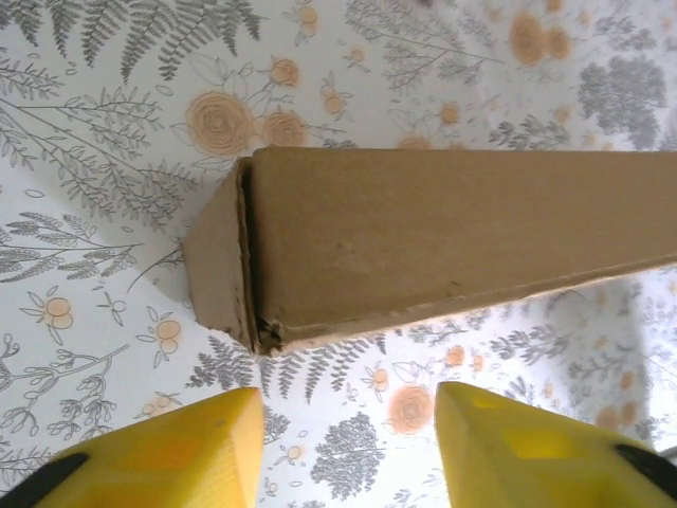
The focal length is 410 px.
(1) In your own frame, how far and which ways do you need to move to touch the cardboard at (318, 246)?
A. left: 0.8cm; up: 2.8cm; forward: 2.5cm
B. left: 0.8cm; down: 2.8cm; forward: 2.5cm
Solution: A
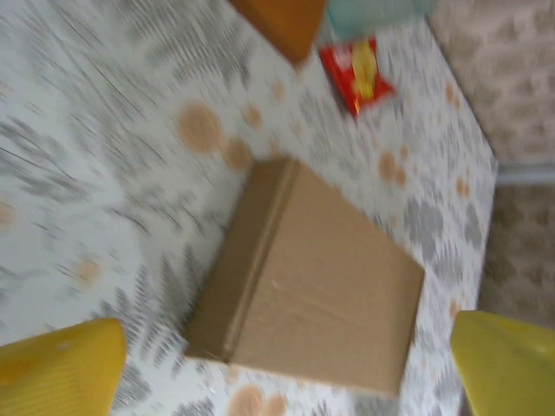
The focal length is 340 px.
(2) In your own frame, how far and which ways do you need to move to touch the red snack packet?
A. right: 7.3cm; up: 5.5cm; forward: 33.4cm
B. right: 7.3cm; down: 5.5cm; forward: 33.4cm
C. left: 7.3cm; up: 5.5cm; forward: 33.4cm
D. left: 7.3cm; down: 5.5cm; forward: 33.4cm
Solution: A
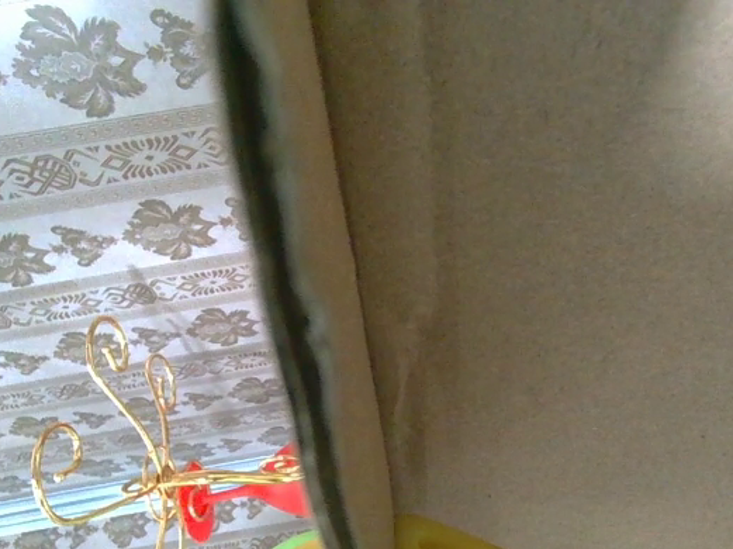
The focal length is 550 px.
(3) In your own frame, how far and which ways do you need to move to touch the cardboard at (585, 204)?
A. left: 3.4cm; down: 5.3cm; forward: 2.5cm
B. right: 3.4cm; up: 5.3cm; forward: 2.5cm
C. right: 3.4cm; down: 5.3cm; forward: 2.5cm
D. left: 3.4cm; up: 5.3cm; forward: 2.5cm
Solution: B
